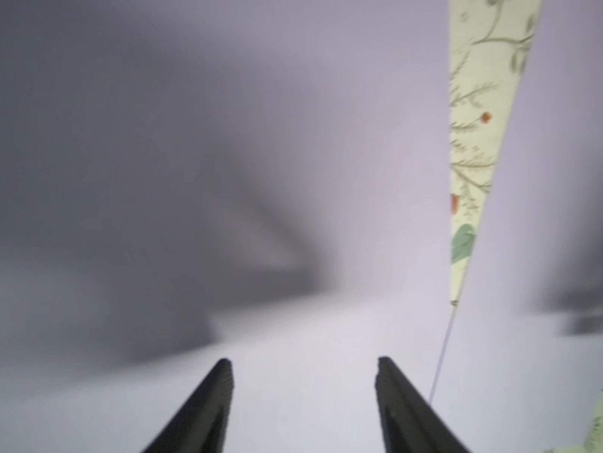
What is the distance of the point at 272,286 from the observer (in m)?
0.114

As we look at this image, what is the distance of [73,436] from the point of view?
0.098 meters

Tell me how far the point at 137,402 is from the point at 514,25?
9.77 inches

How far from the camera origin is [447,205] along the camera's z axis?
13.8 centimetres

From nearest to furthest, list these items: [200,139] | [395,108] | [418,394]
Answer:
[418,394], [200,139], [395,108]

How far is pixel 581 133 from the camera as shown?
163mm

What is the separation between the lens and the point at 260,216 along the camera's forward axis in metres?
0.107

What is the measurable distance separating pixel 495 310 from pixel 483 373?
0.043 meters

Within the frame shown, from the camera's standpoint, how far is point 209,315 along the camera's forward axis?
0.352 ft

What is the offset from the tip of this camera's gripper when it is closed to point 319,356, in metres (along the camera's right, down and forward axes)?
(0.009, 0.011, 0.032)

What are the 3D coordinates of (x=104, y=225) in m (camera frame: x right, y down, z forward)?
(-0.070, 0.000, 0.091)

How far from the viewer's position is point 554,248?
17.2 cm

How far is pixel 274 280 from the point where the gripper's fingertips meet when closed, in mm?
35

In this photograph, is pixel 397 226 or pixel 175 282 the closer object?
pixel 175 282

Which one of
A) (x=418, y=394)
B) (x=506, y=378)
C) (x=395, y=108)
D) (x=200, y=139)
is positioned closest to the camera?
(x=418, y=394)

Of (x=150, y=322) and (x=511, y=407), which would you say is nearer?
(x=150, y=322)

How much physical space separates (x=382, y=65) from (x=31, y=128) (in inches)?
5.20

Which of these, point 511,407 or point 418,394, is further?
point 511,407

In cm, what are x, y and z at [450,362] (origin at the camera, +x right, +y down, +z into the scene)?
(9.3, 7.9, 15.8)

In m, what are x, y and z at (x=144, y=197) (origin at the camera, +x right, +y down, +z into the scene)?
(-0.058, -0.010, 0.093)

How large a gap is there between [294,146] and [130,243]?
7.2 centimetres

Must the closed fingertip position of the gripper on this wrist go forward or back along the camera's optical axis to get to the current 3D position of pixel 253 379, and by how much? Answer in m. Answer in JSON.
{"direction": "forward", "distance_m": 0.022}

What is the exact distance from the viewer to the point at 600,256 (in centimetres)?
19.2

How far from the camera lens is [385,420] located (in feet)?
0.262

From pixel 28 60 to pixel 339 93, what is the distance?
0.345 ft

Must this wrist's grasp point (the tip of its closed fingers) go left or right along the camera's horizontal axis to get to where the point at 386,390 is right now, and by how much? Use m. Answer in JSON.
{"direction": "right", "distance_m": 0.027}

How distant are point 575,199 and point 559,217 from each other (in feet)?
0.057
